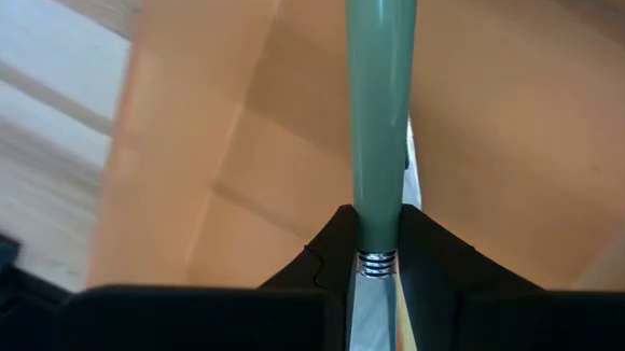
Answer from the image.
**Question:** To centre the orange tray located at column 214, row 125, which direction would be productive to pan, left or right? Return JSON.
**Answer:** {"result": "left"}

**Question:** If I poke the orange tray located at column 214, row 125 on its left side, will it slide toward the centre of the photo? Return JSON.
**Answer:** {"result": "yes"}

